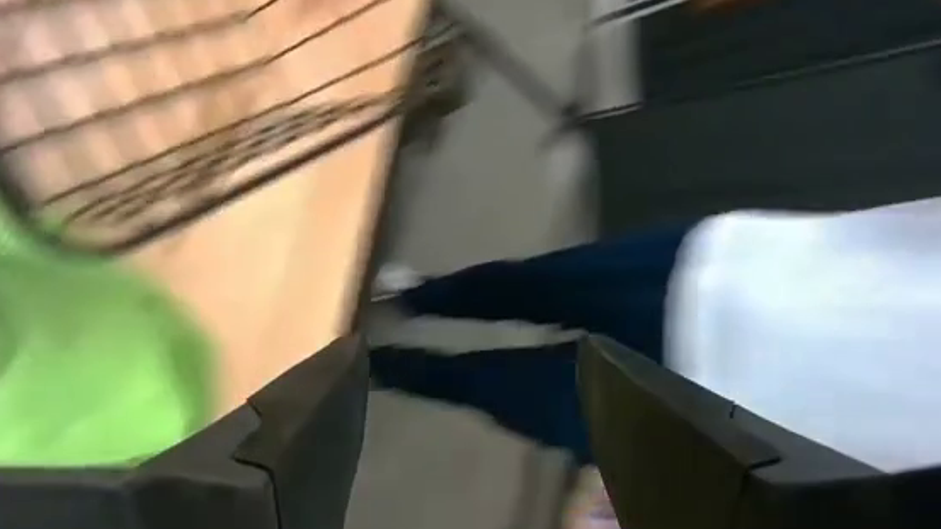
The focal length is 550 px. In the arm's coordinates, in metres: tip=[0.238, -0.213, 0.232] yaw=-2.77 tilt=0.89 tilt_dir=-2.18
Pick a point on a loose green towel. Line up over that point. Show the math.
Loose green towel: pixel (19, 312)
Where the gripper would land: (109, 338)
Gap right in the picture ~ -0.038 m
Gap up in the picture ~ 0.013 m
Picture right, in the arm's axes = (cos(yaw), sin(yaw)) = (cos(-2.77), sin(-2.77)) = (-0.932, -0.363)
Picture up, in the arm's axes = (-sin(yaw), cos(yaw)) = (0.363, -0.932)
Move = gap right * picture right + gap up * picture up = -0.038 * (-0.932, -0.363) + 0.013 * (0.363, -0.932) = (0.040, 0.002) m
Target = tip + move = (0.238, -0.213) + (0.040, 0.002) = (0.278, -0.211) m
Length of the move = sqrt(0.040**2 + 0.002**2) = 0.040 m
Lined up already (within 0.02 m)? 0.040 >= 0.02, so no
